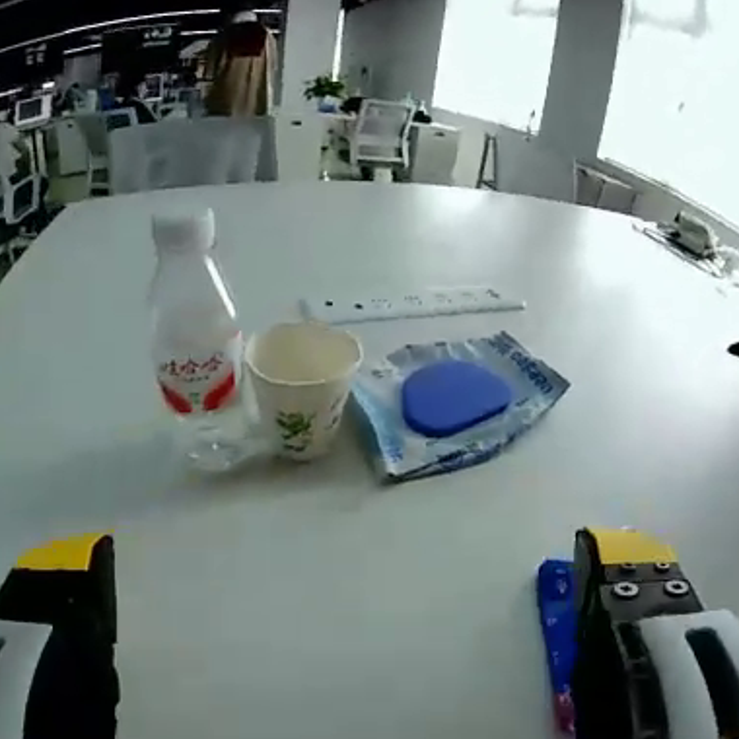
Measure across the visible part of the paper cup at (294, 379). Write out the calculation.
Physical size ≈ 8.6 cm
Opposite edges: (274, 441), (314, 323)
Size in pixels = √((314 − 274)² + (441 − 323)²) = 125 px
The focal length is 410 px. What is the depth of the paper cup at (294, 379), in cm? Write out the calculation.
Distance = focal length × physical size / size in pixels = 410 × 8.6 / 125 = 28.2 cm
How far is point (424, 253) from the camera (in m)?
0.621
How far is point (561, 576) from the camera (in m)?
0.217
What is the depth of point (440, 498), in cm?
27.5
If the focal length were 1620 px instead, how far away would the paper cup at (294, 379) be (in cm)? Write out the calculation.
Distance = focal length × physical size / size in pixels = 1620 × 8.6 / 125 = 111.5 cm
